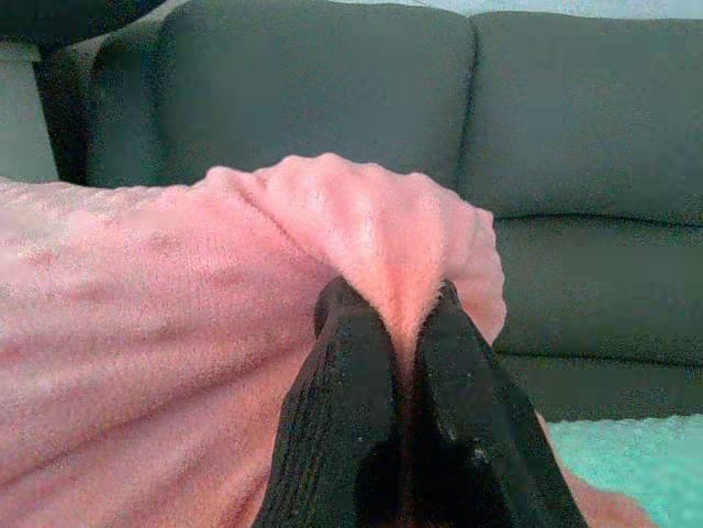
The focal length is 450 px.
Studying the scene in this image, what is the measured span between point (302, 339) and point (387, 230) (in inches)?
1.31

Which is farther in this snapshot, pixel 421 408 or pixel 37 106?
pixel 37 106

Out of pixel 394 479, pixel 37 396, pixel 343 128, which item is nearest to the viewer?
pixel 394 479

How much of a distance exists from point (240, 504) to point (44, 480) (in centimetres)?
3.7

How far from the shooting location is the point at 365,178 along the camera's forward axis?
0.114 m

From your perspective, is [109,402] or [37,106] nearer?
[109,402]

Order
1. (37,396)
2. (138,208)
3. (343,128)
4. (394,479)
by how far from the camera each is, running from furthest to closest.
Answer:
(343,128)
(138,208)
(37,396)
(394,479)

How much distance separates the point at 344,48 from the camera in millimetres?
655

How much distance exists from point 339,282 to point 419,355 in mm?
27

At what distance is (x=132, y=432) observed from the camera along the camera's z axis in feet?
0.293

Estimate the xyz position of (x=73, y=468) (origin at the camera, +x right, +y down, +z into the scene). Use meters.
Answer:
(-0.054, 0.040, 0.086)

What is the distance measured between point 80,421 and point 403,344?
65mm

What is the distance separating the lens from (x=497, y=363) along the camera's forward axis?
0.225 feet

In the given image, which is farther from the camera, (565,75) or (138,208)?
(565,75)

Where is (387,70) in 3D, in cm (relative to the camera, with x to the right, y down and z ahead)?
(5.2, -28.1, 65.7)

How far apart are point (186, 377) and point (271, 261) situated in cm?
3.2

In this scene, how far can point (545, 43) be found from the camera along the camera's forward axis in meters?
0.669

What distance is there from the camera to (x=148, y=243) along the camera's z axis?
0.104 metres

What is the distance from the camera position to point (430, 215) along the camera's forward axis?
102 millimetres

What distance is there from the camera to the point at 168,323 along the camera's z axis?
0.094 metres

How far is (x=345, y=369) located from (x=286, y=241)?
0.050 meters

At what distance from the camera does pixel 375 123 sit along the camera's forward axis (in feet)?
2.177

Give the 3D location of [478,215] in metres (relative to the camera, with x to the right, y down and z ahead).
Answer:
(0.039, -0.014, 0.135)
